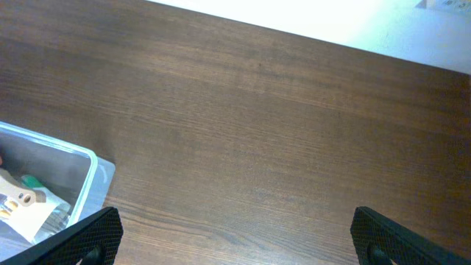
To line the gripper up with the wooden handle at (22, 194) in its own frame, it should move 30.3 cm to the left and 15.1 cm down.
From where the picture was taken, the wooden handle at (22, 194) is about 33.9 cm away.
